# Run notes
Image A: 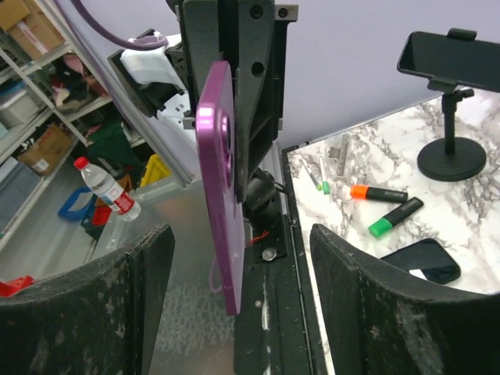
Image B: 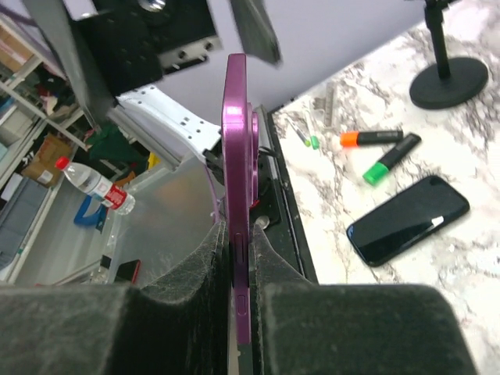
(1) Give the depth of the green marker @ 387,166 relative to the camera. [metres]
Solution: Approx. 0.48 m
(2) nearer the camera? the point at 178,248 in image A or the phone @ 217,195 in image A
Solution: The phone @ 217,195 in image A
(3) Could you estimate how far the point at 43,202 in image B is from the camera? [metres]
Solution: Approx. 2.07 m
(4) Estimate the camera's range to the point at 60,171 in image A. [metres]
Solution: Approx. 2.77 m
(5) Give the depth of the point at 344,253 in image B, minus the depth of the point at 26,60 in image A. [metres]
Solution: -1.60 m
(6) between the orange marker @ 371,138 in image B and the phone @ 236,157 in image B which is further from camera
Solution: The orange marker
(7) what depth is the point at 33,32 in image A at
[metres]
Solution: Approx. 1.84 m
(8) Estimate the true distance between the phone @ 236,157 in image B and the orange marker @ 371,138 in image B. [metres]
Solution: Approx. 0.48 m
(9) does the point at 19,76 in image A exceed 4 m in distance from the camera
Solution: No
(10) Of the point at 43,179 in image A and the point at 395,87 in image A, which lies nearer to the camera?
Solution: The point at 395,87 in image A
